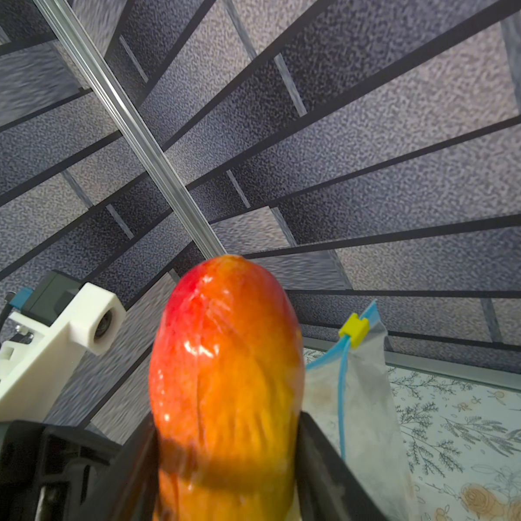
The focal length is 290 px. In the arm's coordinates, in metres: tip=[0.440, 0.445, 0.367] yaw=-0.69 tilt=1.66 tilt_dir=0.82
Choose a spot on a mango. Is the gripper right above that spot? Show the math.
Mango: at (226, 361)
Where the gripper would land: (224, 429)
Error right in the picture ≈ 0.018 m
Error up in the picture ≈ -0.009 m, after correcting for the viewing angle (in raw pixels, the point is above the landing spot)
Picture right, in the arm's axes = (cos(yaw), sin(yaw)) = (cos(-0.69), sin(-0.69)) = (0.771, -0.637)
Picture up, in the arm's axes = (-sin(yaw), cos(yaw)) = (0.637, 0.771)
Move = error right * picture right + error up * picture up = 0.018 * (0.771, -0.637) + (-0.009) * (0.637, 0.771) = (0.008, -0.018) m
Target = tip + move = (0.440, 0.445) + (0.008, -0.018) = (0.448, 0.427) m
Length of the move = sqrt(0.008^2 + (-0.018)^2) = 0.01970 m
Lined up (within 0.02 m)? 0.01970 < 0.02, so yes
